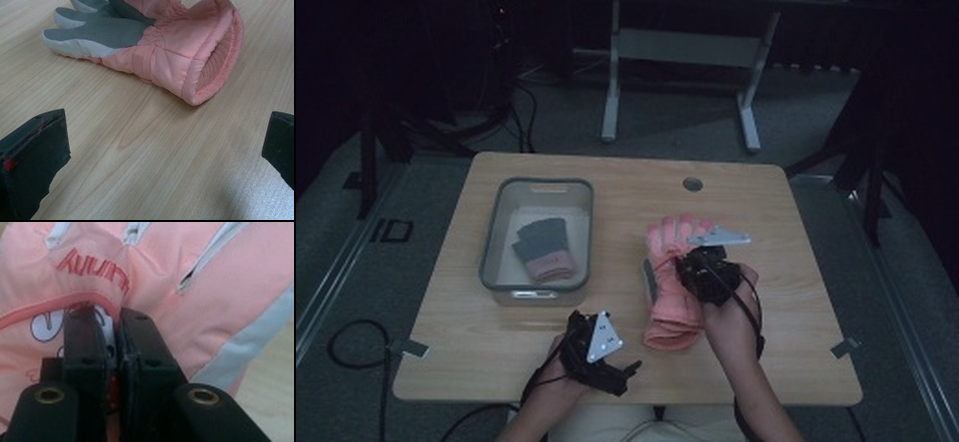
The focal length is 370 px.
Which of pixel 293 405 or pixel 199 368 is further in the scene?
pixel 293 405

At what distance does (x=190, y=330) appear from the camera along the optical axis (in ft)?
0.38

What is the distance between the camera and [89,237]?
124 millimetres

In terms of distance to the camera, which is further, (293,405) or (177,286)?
(293,405)

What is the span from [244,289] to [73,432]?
71mm

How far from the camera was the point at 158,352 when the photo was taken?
0.09m

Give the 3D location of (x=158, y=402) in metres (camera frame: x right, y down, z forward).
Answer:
(0.002, 0.015, 0.080)

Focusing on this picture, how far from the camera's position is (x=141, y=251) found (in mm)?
128

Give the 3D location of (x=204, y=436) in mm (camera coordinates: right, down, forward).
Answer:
(9, 17, 64)

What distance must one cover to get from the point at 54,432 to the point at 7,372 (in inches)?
2.18

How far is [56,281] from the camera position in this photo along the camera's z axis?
117 millimetres

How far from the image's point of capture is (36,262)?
0.397 feet

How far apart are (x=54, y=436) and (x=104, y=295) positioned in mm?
60

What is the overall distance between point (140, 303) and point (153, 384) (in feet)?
0.16

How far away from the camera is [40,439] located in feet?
0.19

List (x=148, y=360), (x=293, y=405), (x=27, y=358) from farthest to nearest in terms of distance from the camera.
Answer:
(x=293, y=405) → (x=27, y=358) → (x=148, y=360)

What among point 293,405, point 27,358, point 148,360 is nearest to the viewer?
point 148,360

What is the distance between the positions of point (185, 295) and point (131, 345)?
4.0 cm

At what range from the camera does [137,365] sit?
81 mm

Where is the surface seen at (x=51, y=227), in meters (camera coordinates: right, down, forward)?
(-0.035, -0.038, 0.129)

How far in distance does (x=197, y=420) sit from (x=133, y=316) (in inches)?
1.75

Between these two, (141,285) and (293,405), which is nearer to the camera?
(141,285)

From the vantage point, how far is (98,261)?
0.383ft
